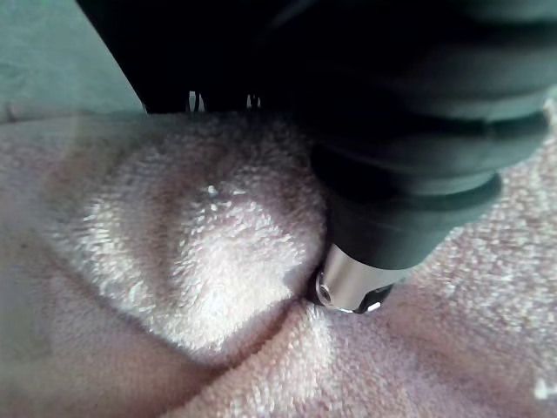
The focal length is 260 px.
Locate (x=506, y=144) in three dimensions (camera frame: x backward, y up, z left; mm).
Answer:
(-68, 19, -58)

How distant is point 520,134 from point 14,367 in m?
0.148

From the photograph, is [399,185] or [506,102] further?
[399,185]

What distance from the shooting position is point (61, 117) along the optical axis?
0.082 m

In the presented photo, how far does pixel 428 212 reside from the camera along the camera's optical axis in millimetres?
82

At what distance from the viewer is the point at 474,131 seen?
7.0cm

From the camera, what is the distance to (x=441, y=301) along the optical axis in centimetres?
8.0

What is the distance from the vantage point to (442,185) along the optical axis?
8.1cm

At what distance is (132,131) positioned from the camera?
0.080 metres

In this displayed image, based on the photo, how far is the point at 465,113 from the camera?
6.9 cm

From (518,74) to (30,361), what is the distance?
0.147 meters

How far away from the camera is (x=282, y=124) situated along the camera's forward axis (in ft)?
0.300

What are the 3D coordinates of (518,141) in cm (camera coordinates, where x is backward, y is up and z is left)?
(-6.5, 1.9, -5.8)

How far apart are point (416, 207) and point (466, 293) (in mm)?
30

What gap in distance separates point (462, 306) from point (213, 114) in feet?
0.324

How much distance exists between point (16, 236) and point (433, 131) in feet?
0.395

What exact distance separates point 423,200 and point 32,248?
11.7 centimetres

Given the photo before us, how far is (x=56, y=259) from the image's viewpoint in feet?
0.249

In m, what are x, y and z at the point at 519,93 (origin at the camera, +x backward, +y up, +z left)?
(-0.064, 0.031, -0.058)

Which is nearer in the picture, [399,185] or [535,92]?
[535,92]
